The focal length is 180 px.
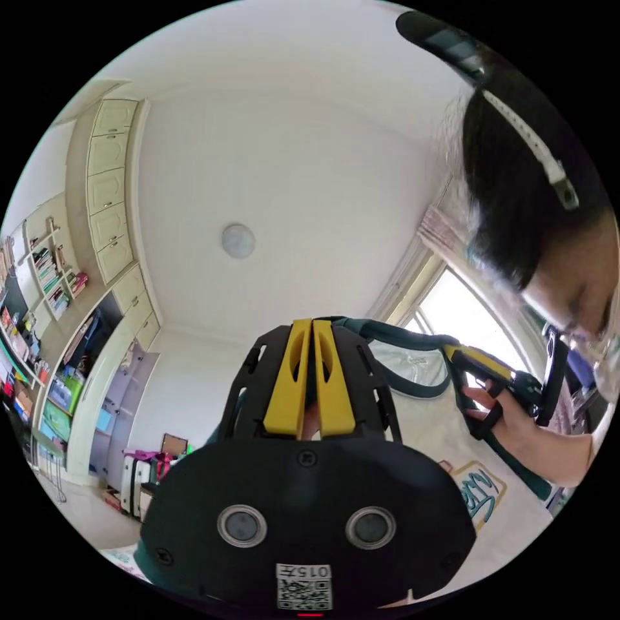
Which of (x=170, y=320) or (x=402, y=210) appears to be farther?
(x=170, y=320)

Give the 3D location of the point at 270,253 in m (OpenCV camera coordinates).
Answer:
(-0.585, -0.862, 2.371)

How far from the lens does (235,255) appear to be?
2328 millimetres

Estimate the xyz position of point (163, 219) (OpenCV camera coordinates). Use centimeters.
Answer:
(-211.9, -136.6, 182.4)

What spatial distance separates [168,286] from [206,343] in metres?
1.361

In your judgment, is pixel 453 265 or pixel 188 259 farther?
pixel 188 259

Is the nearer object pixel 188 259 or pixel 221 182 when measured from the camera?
pixel 221 182

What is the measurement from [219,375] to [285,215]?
2.868 meters

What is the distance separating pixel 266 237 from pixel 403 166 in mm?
2033

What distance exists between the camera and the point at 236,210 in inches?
75.76

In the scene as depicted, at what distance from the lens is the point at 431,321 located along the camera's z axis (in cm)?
244.6

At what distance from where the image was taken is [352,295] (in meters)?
3.009

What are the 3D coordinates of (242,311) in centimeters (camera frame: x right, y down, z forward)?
(-123.3, -8.2, 304.1)

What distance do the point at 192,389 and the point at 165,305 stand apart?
5.501 ft

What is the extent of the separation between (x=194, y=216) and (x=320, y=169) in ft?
5.606

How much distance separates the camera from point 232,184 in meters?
1.689

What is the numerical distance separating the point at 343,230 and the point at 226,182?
161.6 cm

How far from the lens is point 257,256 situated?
2.386 m

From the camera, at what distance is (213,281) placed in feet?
8.459

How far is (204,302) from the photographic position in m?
2.844

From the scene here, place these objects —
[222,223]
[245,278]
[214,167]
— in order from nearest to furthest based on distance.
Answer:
[214,167] < [222,223] < [245,278]

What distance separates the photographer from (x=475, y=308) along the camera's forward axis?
5.677 feet

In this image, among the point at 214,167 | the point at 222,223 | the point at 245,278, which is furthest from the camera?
the point at 245,278
